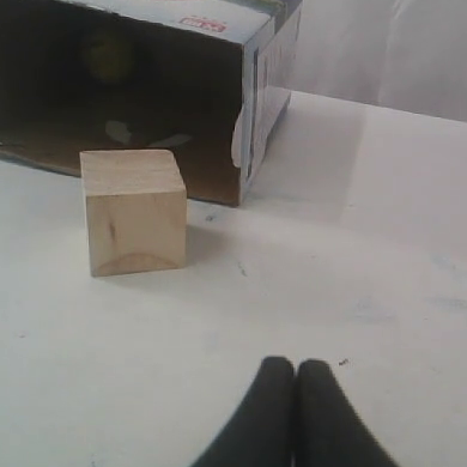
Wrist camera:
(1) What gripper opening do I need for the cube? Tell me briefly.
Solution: Maybe 6.0 cm.
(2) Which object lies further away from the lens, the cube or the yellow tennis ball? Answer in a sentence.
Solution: The yellow tennis ball is further.
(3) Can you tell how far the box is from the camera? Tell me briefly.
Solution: Close to 49.7 cm.
